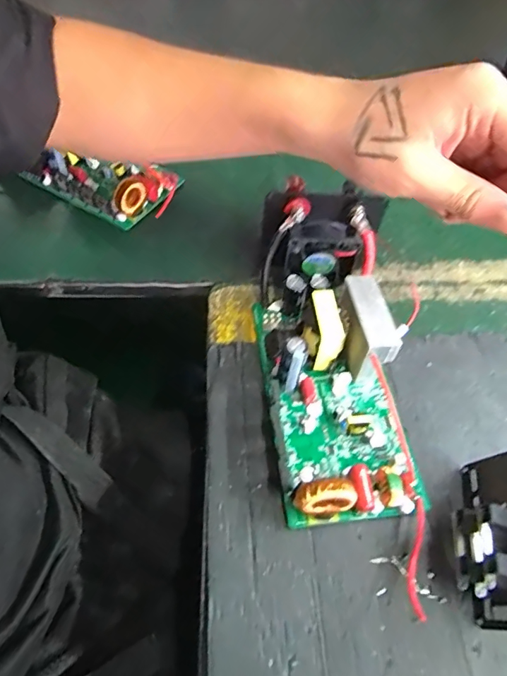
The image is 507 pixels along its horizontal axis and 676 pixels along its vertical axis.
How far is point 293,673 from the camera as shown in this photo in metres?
0.254

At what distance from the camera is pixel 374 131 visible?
237 mm

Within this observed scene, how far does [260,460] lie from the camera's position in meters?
0.322

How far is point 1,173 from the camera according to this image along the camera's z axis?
317mm

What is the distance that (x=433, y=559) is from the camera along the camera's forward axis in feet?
0.957

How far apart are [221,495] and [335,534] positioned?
0.079 metres

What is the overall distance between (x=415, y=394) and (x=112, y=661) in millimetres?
297

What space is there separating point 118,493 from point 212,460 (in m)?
0.114

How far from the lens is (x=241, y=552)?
0.287 meters

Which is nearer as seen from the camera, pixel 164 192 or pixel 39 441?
pixel 39 441

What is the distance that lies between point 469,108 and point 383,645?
0.292 m

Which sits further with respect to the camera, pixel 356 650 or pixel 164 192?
pixel 164 192

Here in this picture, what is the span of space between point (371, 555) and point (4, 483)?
0.880 feet

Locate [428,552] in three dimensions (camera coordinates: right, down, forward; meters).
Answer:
(0.113, 0.139, 0.294)

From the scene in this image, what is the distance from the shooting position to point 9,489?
34.0 centimetres

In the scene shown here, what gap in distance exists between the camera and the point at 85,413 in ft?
1.350

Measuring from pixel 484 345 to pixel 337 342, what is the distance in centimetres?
14.4

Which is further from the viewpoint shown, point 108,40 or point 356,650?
point 108,40

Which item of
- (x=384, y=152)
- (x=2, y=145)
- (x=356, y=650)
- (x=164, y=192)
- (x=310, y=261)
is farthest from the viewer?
(x=164, y=192)

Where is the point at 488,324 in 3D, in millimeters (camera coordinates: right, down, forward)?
(205, -12, 395)

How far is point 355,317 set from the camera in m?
0.334

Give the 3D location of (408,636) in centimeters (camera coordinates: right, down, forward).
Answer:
(9.1, 17.6, 26.7)

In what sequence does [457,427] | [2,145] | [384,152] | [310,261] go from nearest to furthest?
[384,152] → [2,145] → [457,427] → [310,261]
